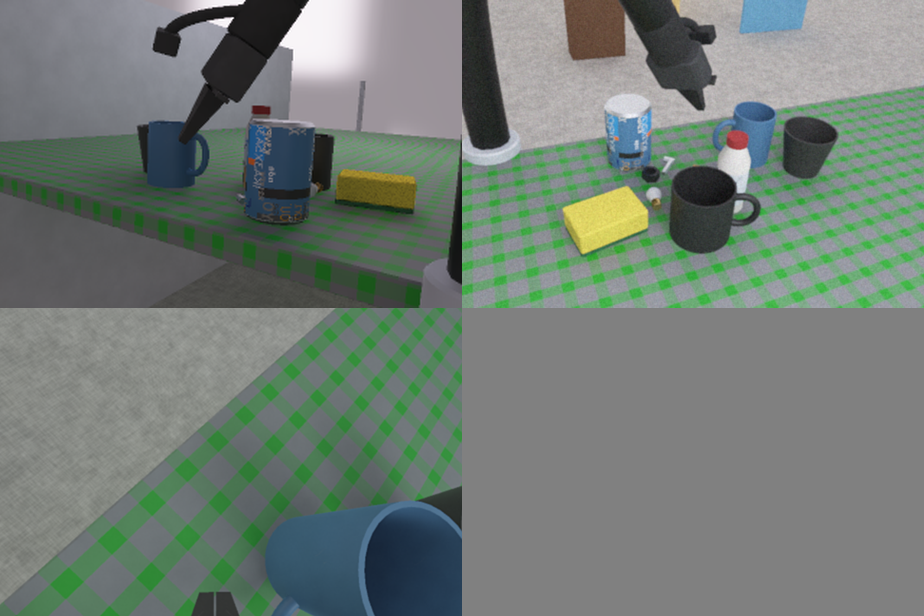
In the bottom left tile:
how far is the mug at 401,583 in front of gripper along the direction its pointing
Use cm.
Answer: Around 4.0 cm forward.
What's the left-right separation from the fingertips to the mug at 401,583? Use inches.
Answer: Best guess: 4.6 in to the right.
